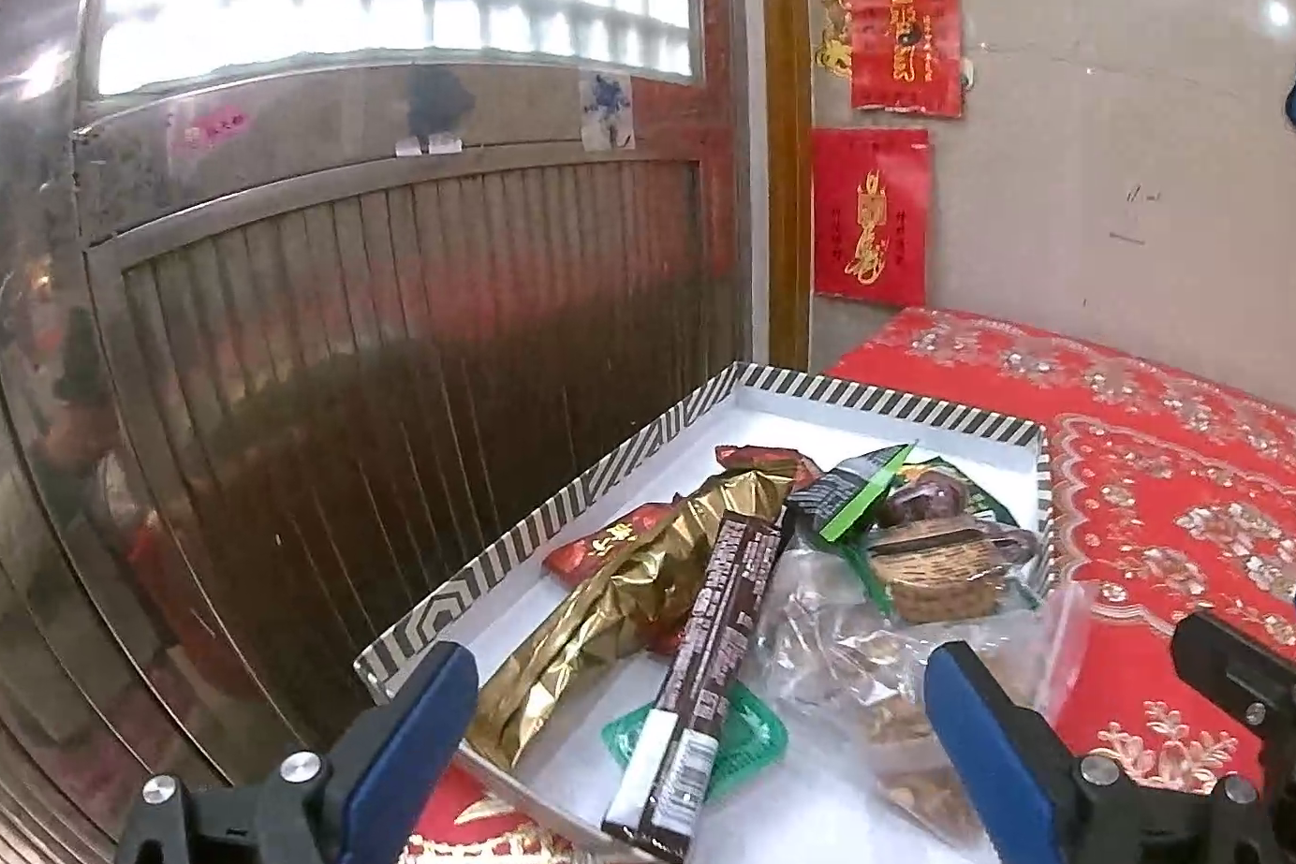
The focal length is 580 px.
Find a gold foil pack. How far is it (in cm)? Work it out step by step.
Pixel: (640, 593)
Opposite edges: (602, 569), (654, 627)
Size in pixels = √((654 - 602)² + (627 - 569)²) = 78 px
Actual size ≈ 3.1 cm
Distance from the camera = focal length · actual size / size in pixels = 580 · 3.1 / 78 = 23.1 cm
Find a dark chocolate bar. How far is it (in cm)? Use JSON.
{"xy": [655, 808], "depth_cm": 14.8}
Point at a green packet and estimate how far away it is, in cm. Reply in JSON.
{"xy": [754, 740], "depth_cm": 17.6}
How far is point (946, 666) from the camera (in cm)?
10.1
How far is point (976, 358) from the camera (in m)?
0.544
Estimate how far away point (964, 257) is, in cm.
68.6
